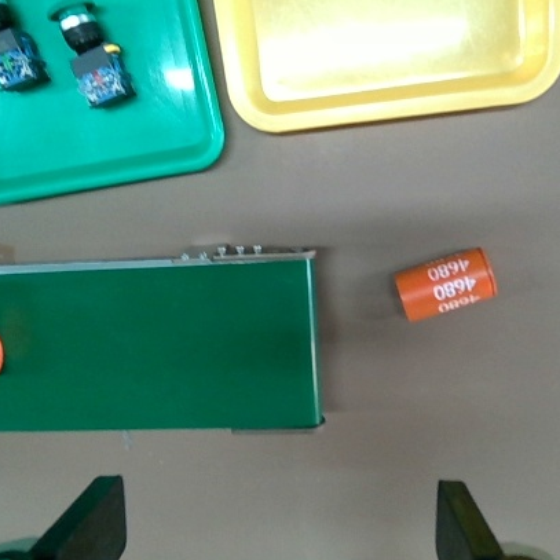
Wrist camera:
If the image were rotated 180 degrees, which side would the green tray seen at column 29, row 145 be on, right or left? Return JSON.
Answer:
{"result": "right"}
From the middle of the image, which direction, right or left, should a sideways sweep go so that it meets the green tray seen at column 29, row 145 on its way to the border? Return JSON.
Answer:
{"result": "left"}
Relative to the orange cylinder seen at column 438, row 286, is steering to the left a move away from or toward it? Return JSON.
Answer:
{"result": "away from"}
